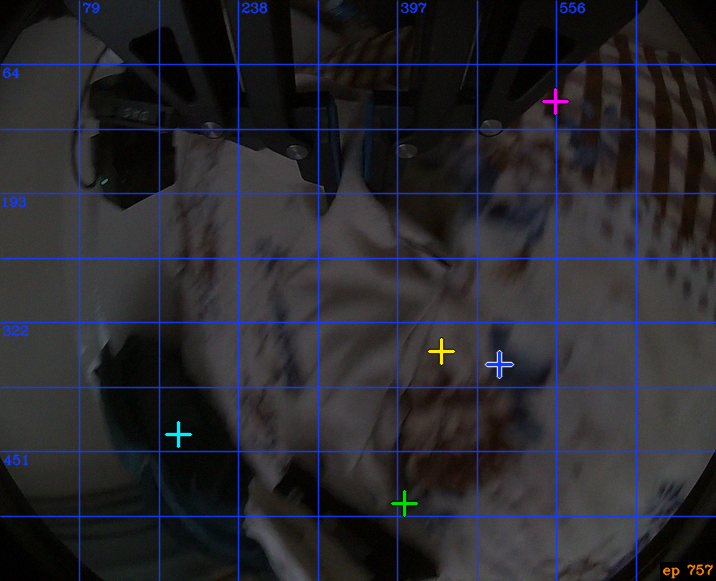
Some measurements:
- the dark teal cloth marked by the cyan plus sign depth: 52.7 centimeters
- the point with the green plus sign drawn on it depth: 25.3 centimeters
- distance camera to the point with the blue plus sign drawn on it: 18.5 centimeters
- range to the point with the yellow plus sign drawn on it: 22.0 centimeters
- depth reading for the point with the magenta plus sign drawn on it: 13.0 centimeters
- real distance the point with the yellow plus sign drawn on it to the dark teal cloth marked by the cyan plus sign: 71.9 centimeters
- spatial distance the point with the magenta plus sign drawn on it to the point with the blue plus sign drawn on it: 20.8 centimeters
